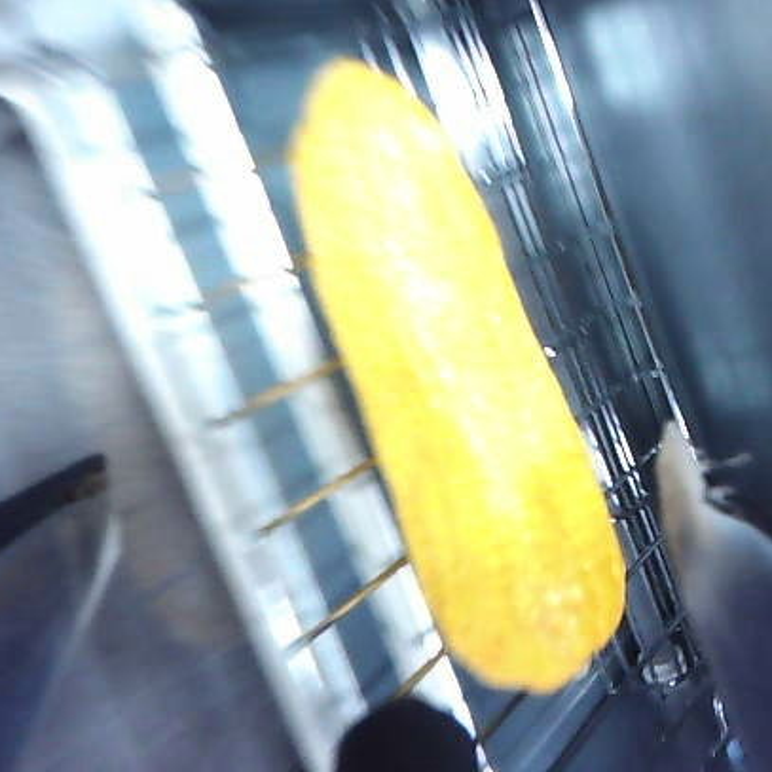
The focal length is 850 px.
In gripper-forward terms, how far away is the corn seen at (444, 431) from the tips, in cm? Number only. 3.8
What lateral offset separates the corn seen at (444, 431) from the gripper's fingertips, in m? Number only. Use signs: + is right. 0.010
